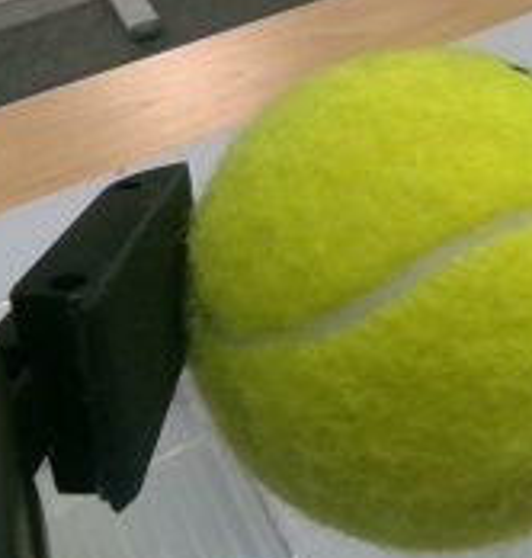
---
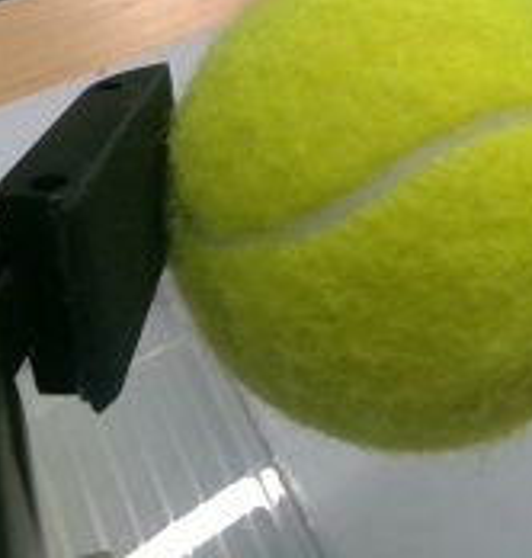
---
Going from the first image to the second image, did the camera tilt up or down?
Down
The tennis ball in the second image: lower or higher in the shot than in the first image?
Higher
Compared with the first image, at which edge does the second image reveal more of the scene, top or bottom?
Bottom
